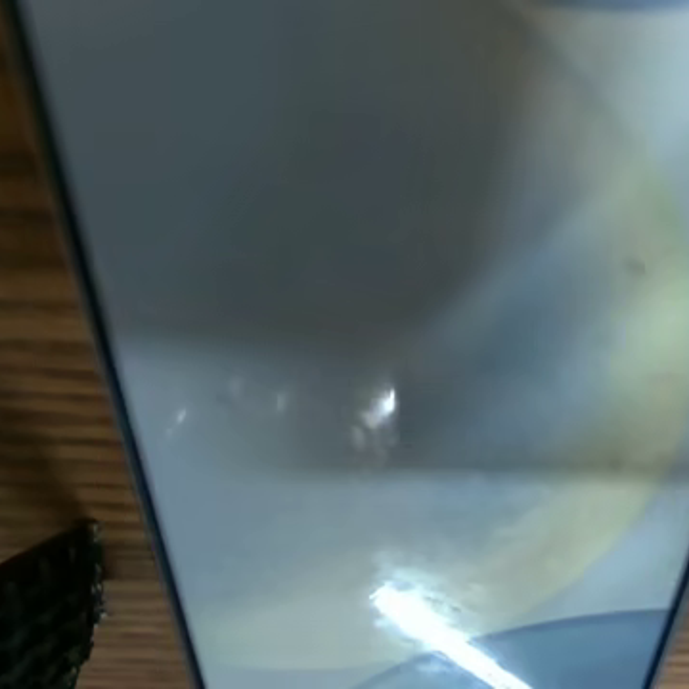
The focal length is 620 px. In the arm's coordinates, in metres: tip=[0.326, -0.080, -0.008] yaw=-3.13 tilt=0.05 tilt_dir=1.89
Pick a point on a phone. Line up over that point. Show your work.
Phone: at (444, 211)
Going straight down, the gripper lands at: (394, 560)
Offset right in the picture: about 0.006 m
Offset up in the picture: about 0.055 m
Picture right, in the arm's axes = (cos(yaw), sin(yaw)) = (cos(-3.13), sin(-3.13)) = (-1.000, -0.012)
Picture up, in the arm's axes = (-sin(yaw), cos(yaw)) = (0.012, -1.000)
Move = offset right * picture right + offset up * picture up = 0.006 * (-1.000, -0.012) + 0.055 * (0.012, -1.000) = (-0.005, -0.055) m
Goal = tip + move = (0.326, -0.080) + (-0.005, -0.055) = (0.321, -0.135) m
Distance to move = sqrt((-0.005)^2 + (-0.055)^2) = 0.055 m
Lined up to begin with (within 0.02 m)? 0.055 >= 0.02, so no
